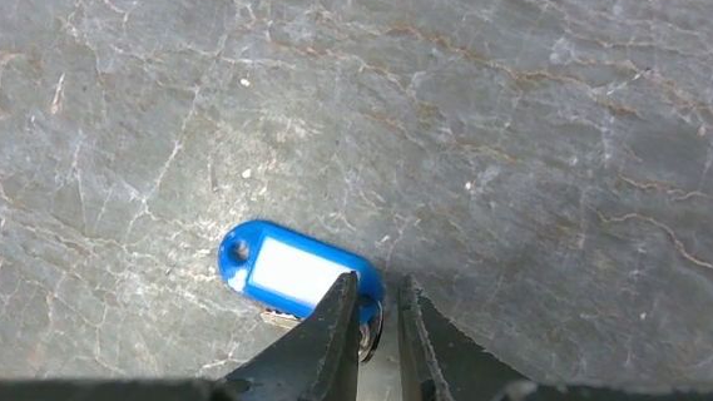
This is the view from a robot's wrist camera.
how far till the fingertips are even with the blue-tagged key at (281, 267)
0.6 cm.
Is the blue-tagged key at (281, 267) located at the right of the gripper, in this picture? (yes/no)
No.
